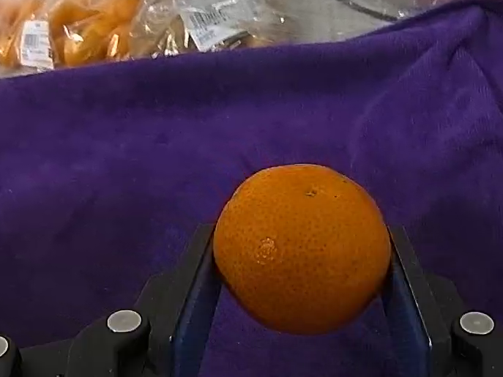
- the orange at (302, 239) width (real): 4 cm
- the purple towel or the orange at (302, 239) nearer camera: The orange
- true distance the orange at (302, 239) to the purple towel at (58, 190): 19 cm
